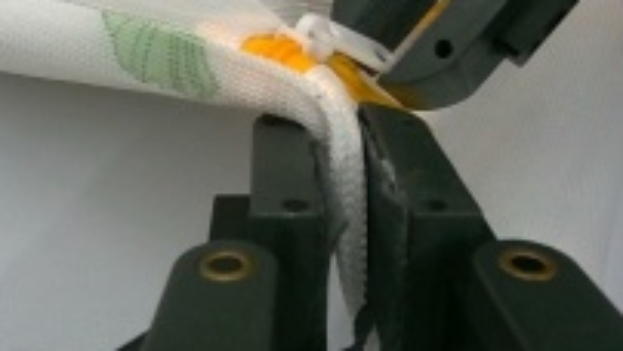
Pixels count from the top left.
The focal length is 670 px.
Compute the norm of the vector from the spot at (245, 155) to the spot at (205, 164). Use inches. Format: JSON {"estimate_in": 0.5}
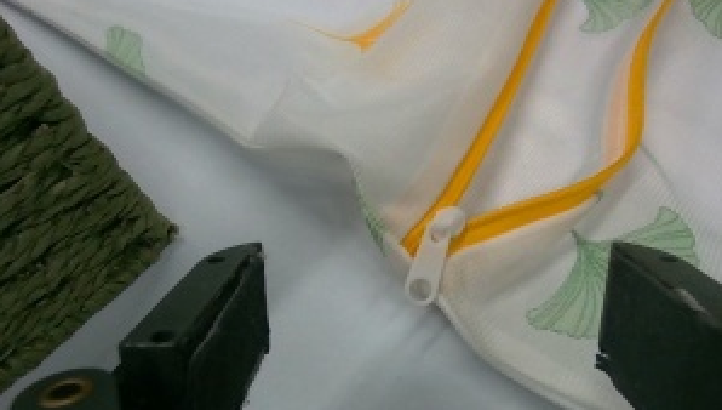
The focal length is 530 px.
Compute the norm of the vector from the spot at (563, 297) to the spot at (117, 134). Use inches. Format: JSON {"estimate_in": 6.0}
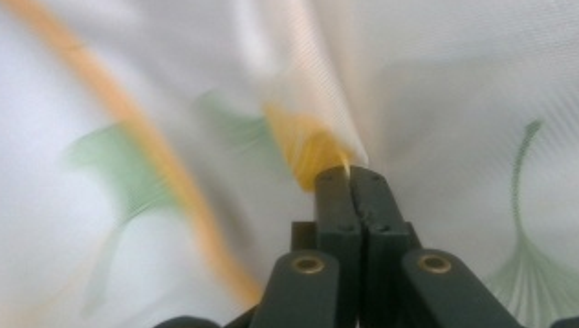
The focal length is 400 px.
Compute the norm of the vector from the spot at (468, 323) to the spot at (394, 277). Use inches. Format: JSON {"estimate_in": 0.8}
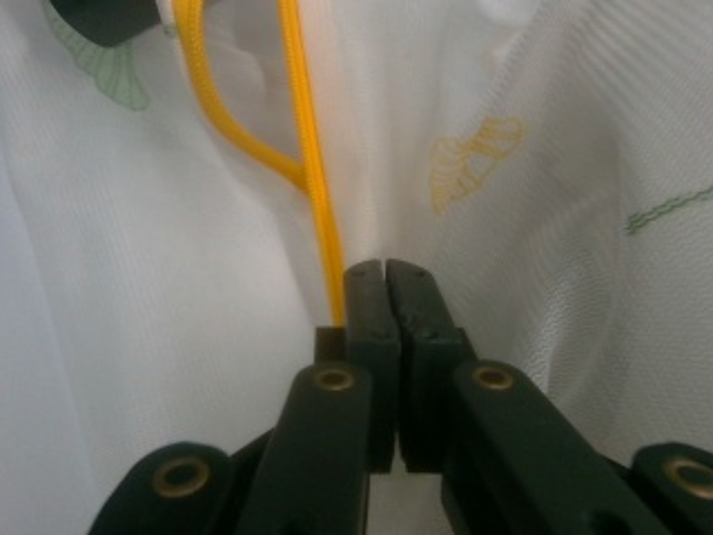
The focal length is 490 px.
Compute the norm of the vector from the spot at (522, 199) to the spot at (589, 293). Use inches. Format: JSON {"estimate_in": 1.1}
